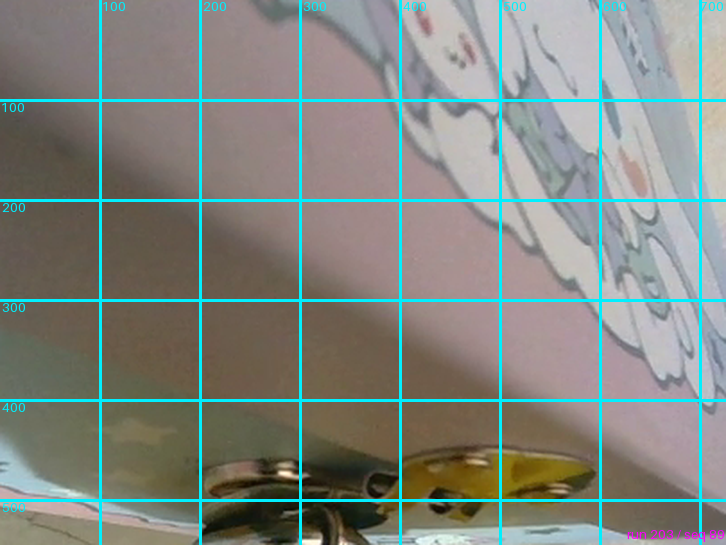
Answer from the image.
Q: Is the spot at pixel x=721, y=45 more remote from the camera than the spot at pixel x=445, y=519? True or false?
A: true
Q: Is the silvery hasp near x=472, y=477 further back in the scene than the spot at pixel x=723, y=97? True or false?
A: false
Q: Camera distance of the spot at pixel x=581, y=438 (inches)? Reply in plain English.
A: Looks like 2.5 in.
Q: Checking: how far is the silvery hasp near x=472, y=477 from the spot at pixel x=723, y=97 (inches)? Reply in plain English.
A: Best guess: 20.3 in.
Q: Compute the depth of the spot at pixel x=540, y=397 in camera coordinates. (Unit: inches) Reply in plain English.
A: Roughly 2.3 in from the viewpoint.
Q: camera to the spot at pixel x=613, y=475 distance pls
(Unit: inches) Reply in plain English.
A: 2.9 in.
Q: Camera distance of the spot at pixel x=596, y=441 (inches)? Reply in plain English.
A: About 2.6 in from the camera.
